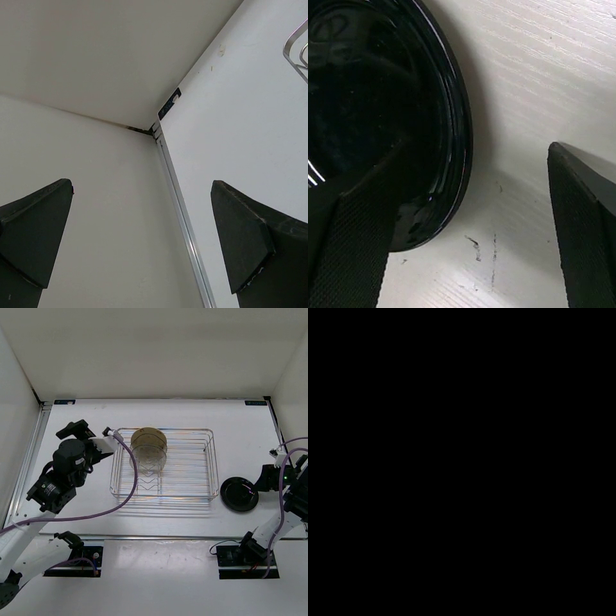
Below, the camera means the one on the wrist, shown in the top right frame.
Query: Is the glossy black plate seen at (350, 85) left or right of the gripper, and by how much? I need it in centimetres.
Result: Left 6.4 centimetres
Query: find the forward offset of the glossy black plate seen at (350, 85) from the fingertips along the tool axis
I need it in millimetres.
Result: Approx. 42 millimetres
